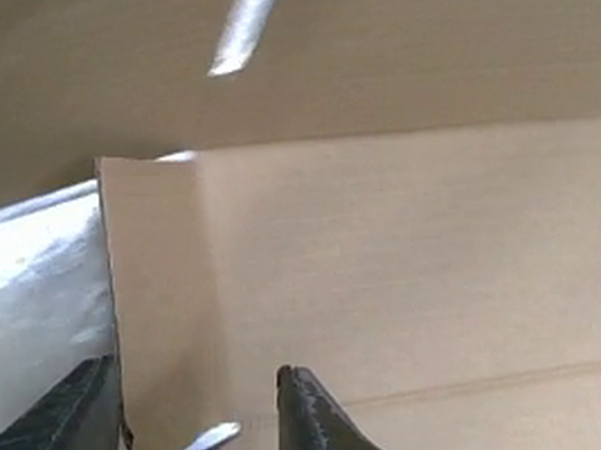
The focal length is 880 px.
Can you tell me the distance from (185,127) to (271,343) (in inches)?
1.97

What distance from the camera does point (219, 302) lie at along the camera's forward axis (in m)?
0.186

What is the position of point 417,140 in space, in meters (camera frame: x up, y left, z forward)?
(0.019, -0.026, 0.203)

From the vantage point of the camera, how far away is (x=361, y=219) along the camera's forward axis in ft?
0.649

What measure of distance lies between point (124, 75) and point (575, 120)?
4.64 inches

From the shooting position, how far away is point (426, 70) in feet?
0.550

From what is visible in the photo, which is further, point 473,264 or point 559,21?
point 473,264

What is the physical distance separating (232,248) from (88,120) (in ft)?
0.152

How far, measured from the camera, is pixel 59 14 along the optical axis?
12.1 centimetres

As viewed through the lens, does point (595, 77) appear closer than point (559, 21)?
No

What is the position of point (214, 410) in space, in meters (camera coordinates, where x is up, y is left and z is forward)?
(-0.039, 0.018, 0.183)

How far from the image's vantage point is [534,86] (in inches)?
7.33

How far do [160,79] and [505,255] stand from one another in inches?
3.81

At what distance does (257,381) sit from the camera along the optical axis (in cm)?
18.7

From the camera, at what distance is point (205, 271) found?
0.611 ft

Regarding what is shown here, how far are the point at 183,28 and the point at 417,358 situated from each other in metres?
0.098

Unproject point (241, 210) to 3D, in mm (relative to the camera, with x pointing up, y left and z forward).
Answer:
(3, 13, 190)

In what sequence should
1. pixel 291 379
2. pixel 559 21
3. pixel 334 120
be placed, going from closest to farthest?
pixel 291 379 < pixel 559 21 < pixel 334 120

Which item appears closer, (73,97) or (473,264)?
(73,97)

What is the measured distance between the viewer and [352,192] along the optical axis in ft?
0.649

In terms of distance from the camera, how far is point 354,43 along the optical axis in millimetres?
151

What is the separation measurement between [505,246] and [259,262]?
2.30 inches

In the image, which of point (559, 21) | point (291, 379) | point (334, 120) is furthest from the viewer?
point (334, 120)
